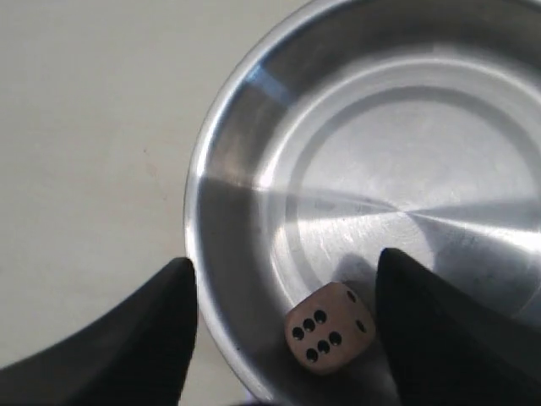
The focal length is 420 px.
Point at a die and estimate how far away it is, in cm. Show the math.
Position in the image: (329, 328)
Edge pixels: (294, 355), (363, 303)
Apparent span = √((363 − 294)² + (355 − 303)²) = 86 px
Real span ≈ 3.6 cm
Distance from the camera = focal length × real span ÷ apparent span = 420 × 3.6 ÷ 86 = 17.6 cm
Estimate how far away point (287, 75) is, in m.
0.186
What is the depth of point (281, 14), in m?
0.226
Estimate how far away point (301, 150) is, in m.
0.207
